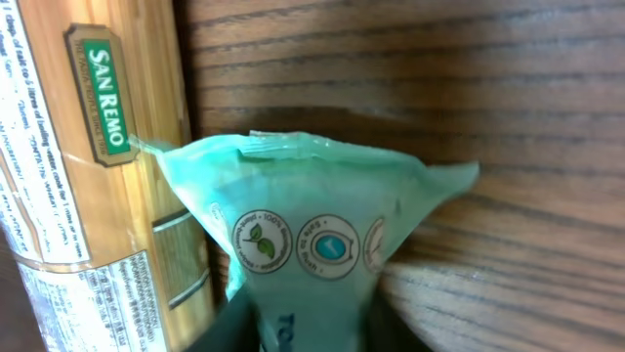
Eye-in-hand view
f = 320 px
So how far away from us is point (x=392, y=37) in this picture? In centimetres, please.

around 8.1 centimetres

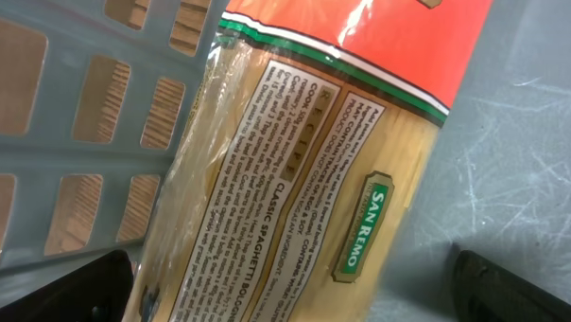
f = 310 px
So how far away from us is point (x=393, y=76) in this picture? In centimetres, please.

around 7.5 centimetres

